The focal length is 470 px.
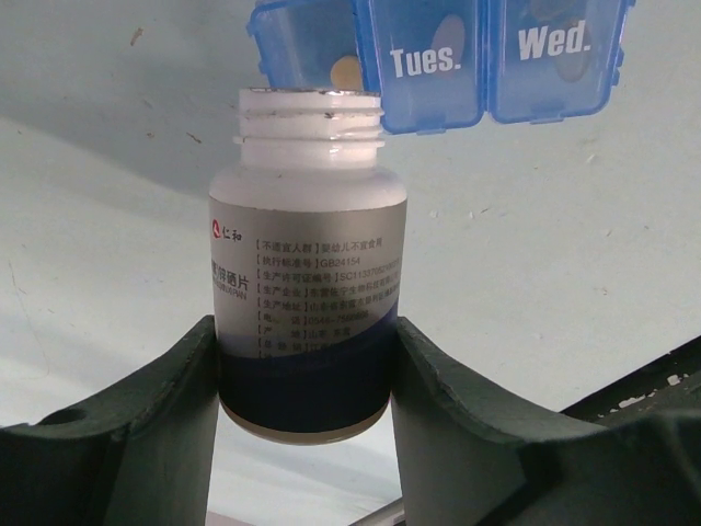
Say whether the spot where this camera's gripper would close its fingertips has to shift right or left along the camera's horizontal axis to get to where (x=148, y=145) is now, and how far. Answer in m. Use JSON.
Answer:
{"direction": "left", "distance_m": 0.064}

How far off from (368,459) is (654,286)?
0.797ft

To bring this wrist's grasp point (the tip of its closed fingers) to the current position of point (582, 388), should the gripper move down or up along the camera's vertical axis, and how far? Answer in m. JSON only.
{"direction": "down", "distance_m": 0.045}

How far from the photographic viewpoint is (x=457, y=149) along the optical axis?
158 millimetres

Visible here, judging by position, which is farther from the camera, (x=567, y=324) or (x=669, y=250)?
(x=567, y=324)

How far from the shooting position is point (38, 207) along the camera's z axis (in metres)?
0.206

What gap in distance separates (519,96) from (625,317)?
129 millimetres

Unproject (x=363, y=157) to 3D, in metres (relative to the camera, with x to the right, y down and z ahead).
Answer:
(0.003, -0.024, 0.107)

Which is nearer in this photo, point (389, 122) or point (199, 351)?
point (199, 351)

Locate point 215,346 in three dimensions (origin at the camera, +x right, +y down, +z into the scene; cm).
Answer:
(-3.6, 2.2, 12.1)

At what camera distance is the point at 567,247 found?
18.1 cm

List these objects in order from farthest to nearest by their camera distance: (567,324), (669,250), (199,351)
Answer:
(567,324) → (669,250) → (199,351)

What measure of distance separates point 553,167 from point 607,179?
0.018 m

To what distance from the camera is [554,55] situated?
0.113 meters

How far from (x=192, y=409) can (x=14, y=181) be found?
165 millimetres

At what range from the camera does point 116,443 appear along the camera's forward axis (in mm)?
59

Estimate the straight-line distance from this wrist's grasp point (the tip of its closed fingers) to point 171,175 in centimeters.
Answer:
8.6

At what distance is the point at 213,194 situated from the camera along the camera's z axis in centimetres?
10.8

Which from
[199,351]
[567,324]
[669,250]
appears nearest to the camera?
[199,351]

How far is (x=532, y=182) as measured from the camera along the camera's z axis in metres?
0.163

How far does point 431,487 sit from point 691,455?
0.218 feet

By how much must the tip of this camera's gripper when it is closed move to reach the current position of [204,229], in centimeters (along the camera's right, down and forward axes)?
(-5.1, -3.4, 5.3)

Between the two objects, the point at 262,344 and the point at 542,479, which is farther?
the point at 262,344

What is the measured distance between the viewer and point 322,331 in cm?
10.9

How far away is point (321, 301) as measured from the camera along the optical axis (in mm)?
107

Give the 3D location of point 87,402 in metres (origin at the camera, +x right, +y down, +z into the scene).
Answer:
(-0.044, 0.023, 0.075)

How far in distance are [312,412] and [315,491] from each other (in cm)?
36.4
